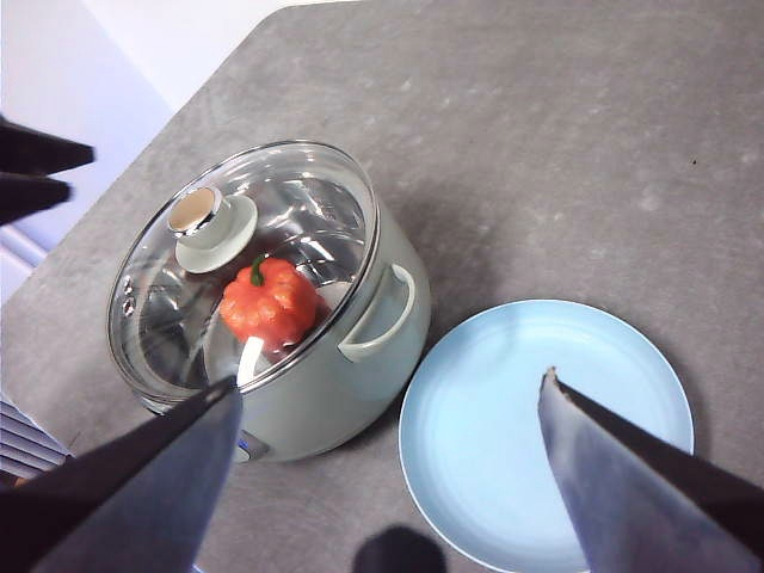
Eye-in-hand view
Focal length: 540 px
Horizontally in the image, which side of the steamer is the gripper on? Right
In a straight line, is the pumpkin within 20 in of where the gripper's fingertips are? Yes
Please indicate whether the gripper jaws are to the right or left of the plate at (525, 467) in the image. Left
Up or down in the image: which way must the pumpkin move to reach the plate at (525, 467)? Down
To get to the steamer, what vertical direction in the photo does the plate at (525, 467) need to move in? Up
